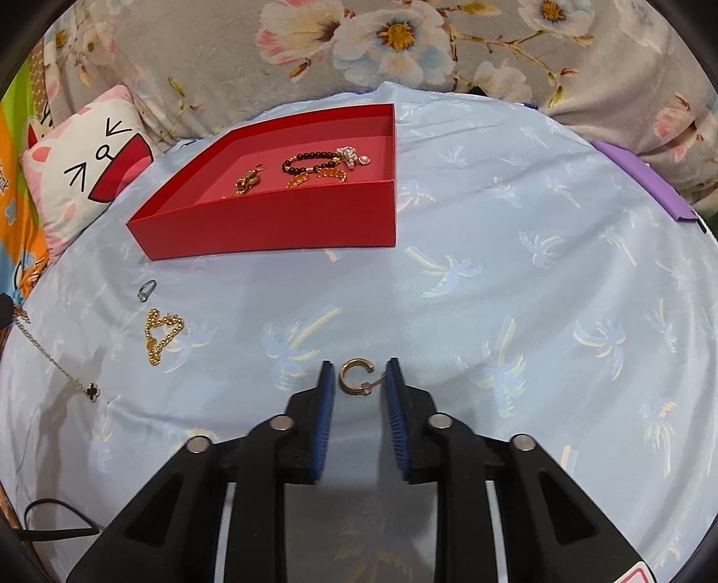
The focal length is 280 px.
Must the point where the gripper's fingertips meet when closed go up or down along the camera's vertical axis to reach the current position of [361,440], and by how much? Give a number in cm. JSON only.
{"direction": "down", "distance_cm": 2.2}

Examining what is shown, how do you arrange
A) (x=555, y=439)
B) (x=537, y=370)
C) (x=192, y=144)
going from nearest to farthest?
(x=555, y=439) → (x=537, y=370) → (x=192, y=144)

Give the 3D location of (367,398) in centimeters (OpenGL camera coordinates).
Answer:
(0.3, -4.3, -12.0)

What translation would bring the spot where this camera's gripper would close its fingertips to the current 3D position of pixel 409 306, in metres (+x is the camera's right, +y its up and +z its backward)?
(0.026, 0.034, -0.023)

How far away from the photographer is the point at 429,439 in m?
0.074

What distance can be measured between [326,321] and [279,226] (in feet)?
0.252

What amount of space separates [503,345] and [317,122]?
0.352 metres

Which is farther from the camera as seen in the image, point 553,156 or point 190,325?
point 553,156

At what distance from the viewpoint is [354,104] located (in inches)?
15.02

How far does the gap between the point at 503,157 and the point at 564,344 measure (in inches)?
10.24

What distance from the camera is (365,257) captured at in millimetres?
181

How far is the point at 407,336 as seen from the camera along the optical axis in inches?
5.50

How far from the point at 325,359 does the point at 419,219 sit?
13.0cm

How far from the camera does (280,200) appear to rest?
161 millimetres

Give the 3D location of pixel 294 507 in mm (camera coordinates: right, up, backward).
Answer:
(-28, -86, -90)

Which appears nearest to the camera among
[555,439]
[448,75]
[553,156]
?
[555,439]

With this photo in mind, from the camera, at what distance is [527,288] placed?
0.488 ft

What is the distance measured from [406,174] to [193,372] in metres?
0.247

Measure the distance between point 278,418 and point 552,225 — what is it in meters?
0.239

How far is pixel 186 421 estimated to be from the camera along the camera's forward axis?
117 millimetres

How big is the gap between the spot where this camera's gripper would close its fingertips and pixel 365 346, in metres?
0.017

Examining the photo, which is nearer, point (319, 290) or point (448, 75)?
point (319, 290)

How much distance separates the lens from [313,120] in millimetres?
315

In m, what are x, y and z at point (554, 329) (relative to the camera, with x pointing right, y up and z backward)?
(0.108, -0.015, -0.127)

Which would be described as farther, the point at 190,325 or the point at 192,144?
the point at 192,144

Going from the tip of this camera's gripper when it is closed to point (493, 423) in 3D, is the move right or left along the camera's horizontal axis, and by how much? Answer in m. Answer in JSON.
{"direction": "right", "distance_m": 0.057}

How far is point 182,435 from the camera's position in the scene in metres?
0.111
